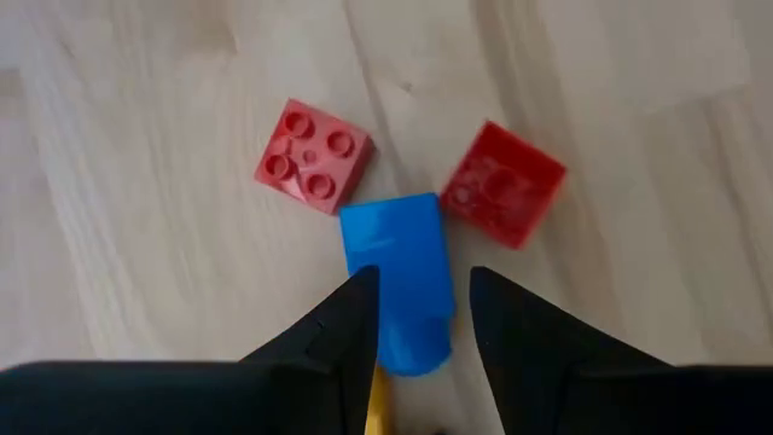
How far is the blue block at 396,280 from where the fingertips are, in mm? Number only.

17

